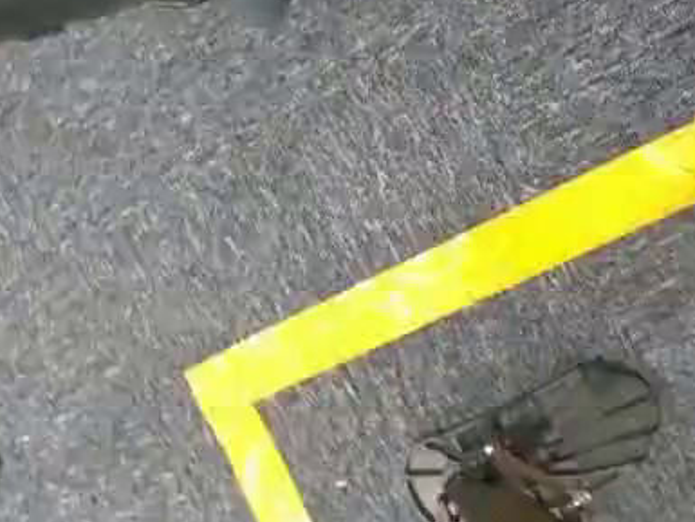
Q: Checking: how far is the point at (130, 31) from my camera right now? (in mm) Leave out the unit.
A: 828
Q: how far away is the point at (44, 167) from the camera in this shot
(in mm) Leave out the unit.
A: 892
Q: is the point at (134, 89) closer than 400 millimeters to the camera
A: No.
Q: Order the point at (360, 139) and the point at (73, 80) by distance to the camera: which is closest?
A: point at (360, 139)
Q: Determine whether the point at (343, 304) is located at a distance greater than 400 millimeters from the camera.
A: Yes.
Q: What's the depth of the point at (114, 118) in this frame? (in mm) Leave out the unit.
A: 851
